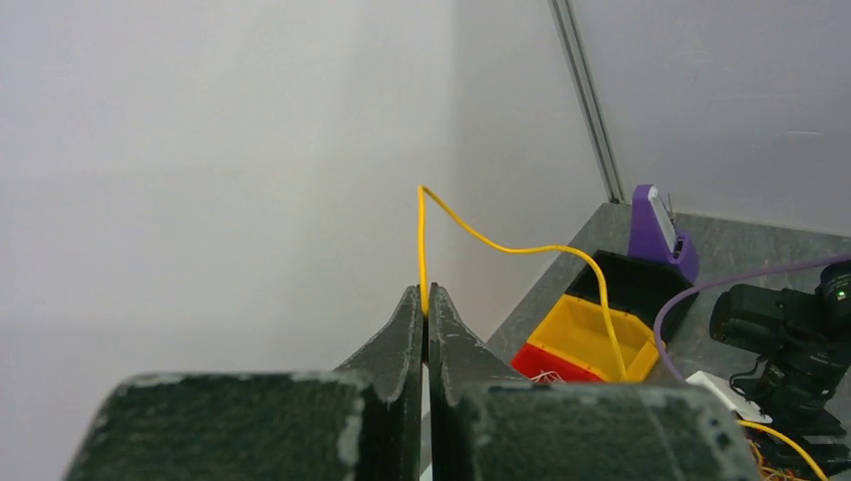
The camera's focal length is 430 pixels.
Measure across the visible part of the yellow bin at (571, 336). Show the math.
Actual span ~ 18.3 cm
Edges: (549, 313), (653, 365)
Span in the image = sqrt((653 - 549)**2 + (365 - 313)**2) = 116 px
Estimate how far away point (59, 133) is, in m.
0.45
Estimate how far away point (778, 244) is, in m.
0.76
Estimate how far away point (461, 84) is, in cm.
74.5
